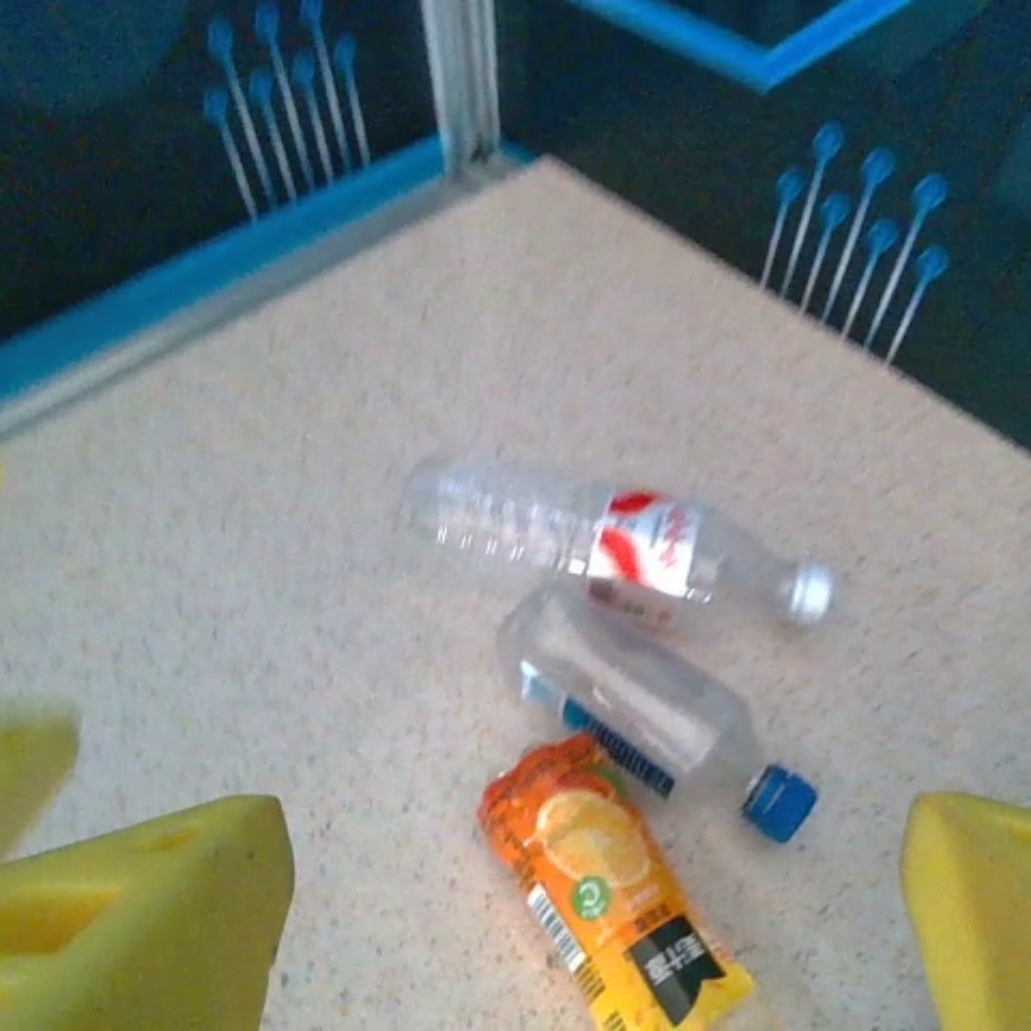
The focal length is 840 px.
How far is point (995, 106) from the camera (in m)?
0.437
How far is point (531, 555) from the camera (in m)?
0.429
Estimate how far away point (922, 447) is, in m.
0.540
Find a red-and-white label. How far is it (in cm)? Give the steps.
Position in the image: (645, 548)
Endpoints: (626, 611), (664, 497)
Size in pixels = √((664 − 626)² + (611 − 497)²) = 120 px
Physical size ≈ 6.1 cm
Distance from the camera = focal length × physical size / size in pixels = 840 × 6.1 / 120 = 42.7 cm
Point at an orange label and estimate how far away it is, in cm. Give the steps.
Position in the image: (576, 847)
Endpoints: (550, 934), (664, 861)
Size in pixels = √((664 − 550)² + (934 − 861)²) = 135 px
Physical size ≈ 5.4 cm
Distance from the camera = focal length × physical size / size in pixels = 840 × 5.4 / 135 = 33.6 cm
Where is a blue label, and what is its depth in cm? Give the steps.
Position in the image: (626, 752)
Endpoints: (563, 707), (671, 790)
Size in pixels = √((671 − 563)² + (790 − 707)²) = 136 px
Physical size ≈ 6.1 cm
Distance from the camera = focal length × physical size / size in pixels = 840 × 6.1 / 136 = 37.7 cm
